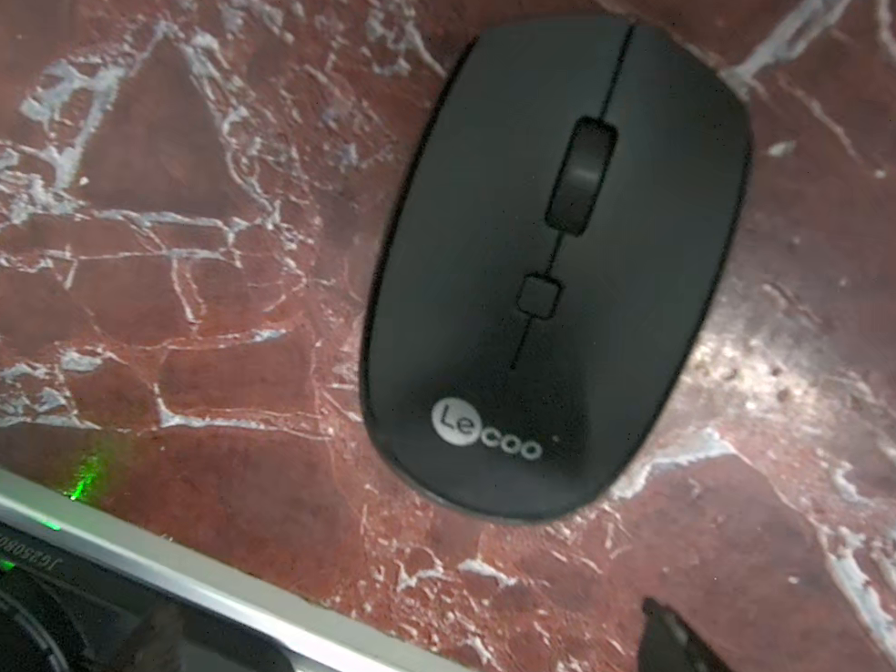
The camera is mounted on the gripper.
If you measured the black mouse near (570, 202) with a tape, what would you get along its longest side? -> 8.4 centimeters
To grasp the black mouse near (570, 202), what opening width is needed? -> 5.4 centimeters
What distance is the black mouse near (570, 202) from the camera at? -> 9.8 centimeters
